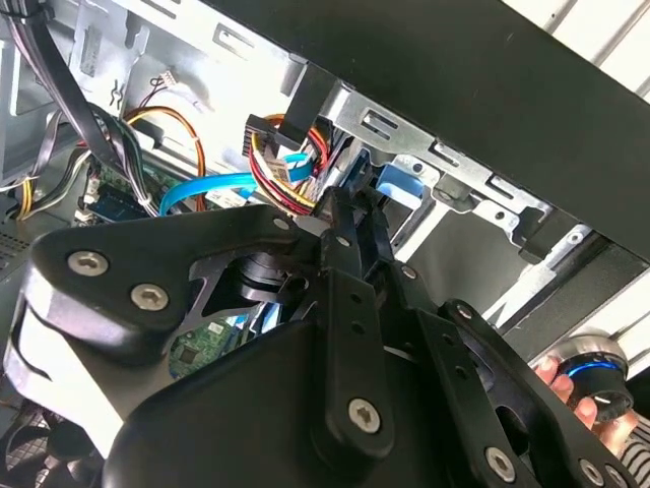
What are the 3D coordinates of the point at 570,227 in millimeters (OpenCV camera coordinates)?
(82, -5, 133)

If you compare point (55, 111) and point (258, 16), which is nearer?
point (258, 16)

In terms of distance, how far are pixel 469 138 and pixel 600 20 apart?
21.7cm

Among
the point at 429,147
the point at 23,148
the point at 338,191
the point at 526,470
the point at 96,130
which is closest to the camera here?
the point at 526,470

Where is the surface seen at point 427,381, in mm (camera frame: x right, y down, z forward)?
(22, 29, 84)

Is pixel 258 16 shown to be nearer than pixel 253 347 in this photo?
No

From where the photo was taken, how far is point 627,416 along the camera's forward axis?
1.207 feet

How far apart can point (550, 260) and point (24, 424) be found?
1.357 feet

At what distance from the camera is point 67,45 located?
0.766 ft

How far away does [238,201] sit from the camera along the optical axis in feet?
0.882

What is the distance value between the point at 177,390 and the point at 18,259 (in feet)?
1.034

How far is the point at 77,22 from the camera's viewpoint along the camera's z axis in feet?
0.703

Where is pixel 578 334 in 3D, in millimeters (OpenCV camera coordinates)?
(244, 89, 381)

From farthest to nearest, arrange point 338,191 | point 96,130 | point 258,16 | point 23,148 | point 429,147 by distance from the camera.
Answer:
point 23,148
point 96,130
point 338,191
point 429,147
point 258,16

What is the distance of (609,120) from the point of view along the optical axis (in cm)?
11.1

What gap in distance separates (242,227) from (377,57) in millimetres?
57

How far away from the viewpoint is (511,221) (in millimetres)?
146

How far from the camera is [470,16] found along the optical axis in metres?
0.100

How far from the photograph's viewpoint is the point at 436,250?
0.276 metres

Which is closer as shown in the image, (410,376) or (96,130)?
(410,376)

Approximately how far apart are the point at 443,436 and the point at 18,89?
23.8 cm

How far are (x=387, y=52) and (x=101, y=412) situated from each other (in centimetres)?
10.2

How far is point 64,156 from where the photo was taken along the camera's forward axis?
12.36 inches
